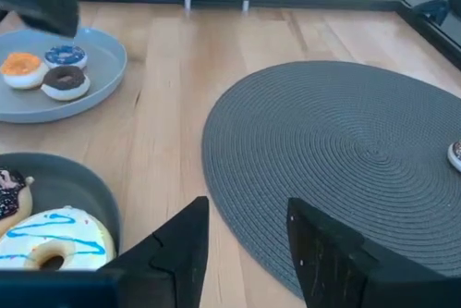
Which side of the frame must the grey plate at (9, 105) be shifted toward so it is in line with the gripper? Return JSON. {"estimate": "right"}
The gripper should steer clear of the small blue-topped donut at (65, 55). Does that mean moving down or up in the image? Return JSON. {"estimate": "down"}
Judging by the image, which way, down or up, should the grey plate at (9, 105) go to reach the small blue-topped donut? Return JSON. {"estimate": "up"}
